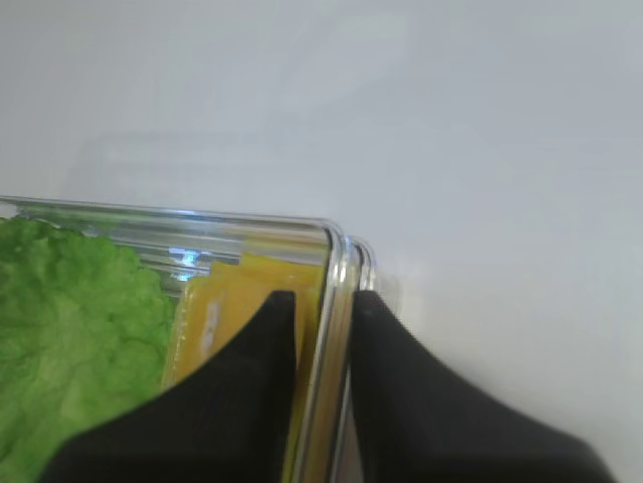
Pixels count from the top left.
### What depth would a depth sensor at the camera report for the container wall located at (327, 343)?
About 13.9 cm from the camera.

